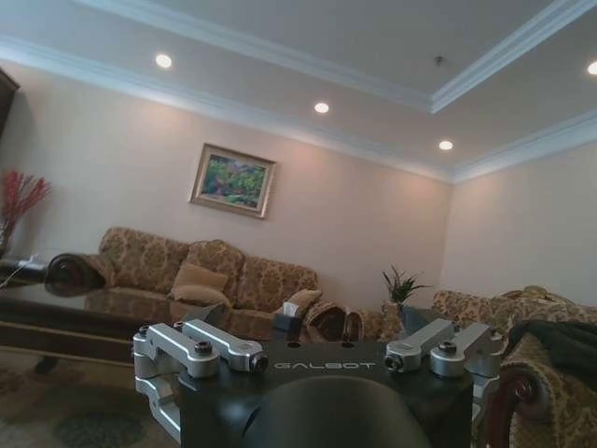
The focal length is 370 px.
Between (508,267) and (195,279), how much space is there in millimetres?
2844

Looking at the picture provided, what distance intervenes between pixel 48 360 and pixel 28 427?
60.6 centimetres

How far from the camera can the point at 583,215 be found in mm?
2746

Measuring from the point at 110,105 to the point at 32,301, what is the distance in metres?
2.78

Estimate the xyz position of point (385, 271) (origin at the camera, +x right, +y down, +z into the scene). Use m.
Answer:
(1.018, 0.502, 4.115)

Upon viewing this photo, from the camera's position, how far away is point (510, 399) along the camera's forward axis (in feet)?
4.49

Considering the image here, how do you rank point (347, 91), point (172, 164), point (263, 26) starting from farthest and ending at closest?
point (172, 164)
point (347, 91)
point (263, 26)

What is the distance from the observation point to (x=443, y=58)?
2.72m

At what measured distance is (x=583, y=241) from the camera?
2.70m

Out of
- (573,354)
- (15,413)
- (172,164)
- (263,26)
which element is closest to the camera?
(573,354)

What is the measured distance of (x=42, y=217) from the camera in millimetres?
3364

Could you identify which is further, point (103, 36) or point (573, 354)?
point (103, 36)

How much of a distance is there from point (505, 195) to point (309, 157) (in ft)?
6.65

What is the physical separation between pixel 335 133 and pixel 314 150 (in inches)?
11.50

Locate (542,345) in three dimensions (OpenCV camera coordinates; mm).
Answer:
(979, 473, 1435)

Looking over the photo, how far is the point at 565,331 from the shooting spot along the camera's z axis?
148.2cm

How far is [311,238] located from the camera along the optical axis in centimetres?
395.5

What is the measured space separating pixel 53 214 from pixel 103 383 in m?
2.02

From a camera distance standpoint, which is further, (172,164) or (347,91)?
(172,164)

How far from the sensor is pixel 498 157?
148.62 inches

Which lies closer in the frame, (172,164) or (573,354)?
(573,354)

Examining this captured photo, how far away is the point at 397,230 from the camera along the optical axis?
4212 millimetres

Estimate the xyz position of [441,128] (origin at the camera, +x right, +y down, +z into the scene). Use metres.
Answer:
(1.430, -0.959, 3.555)
